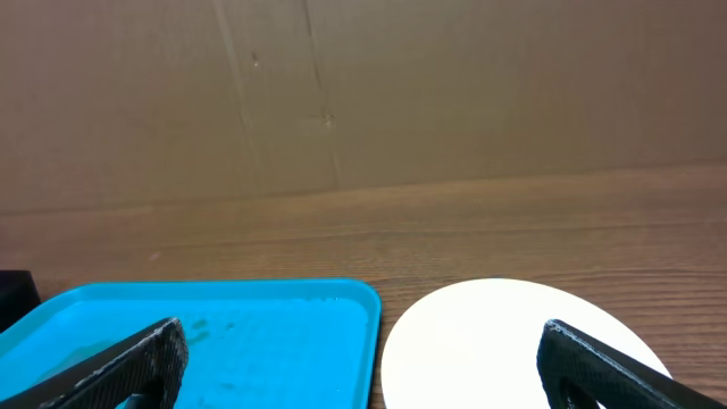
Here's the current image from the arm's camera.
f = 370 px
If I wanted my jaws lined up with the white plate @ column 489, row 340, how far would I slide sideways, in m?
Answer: Right 0.104 meters
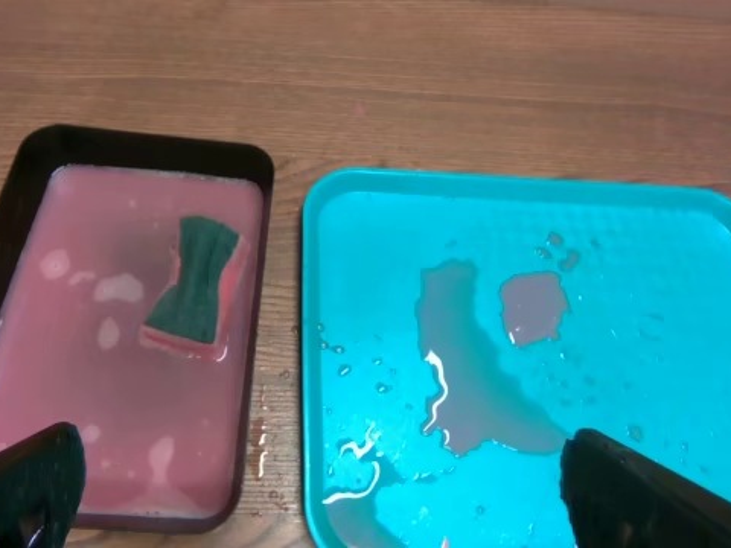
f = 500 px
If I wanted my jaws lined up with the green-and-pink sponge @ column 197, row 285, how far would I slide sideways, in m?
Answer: Left 0.086 meters
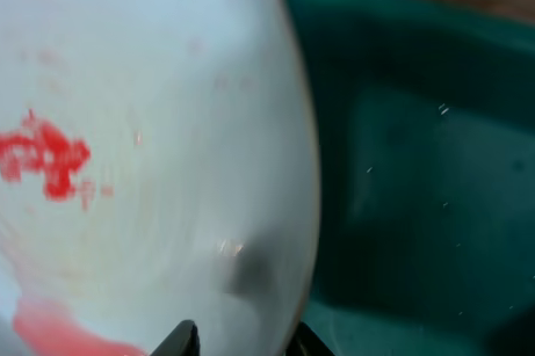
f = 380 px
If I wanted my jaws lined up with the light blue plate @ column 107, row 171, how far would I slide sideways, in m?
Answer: Left 0.041 meters
